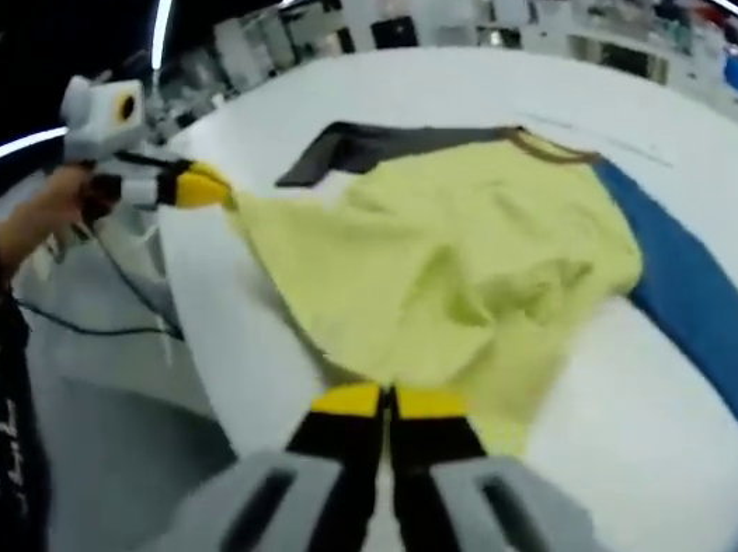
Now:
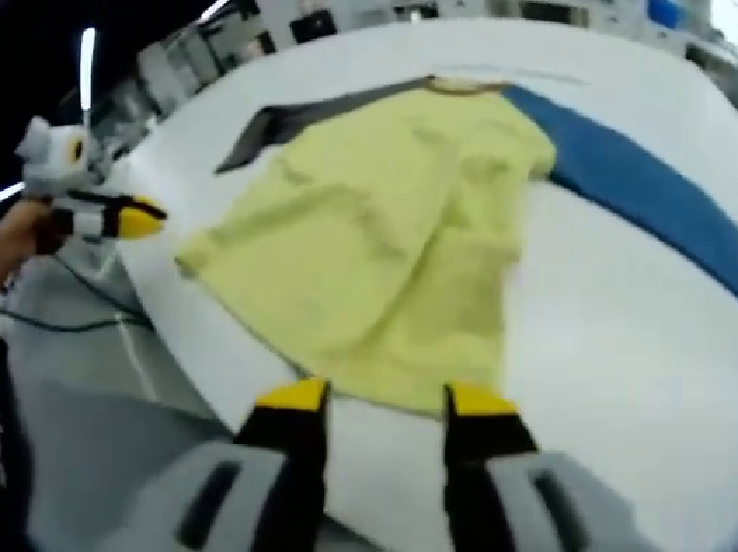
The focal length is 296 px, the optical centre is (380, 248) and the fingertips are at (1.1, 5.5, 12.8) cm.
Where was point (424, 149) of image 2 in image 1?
[504, 220]
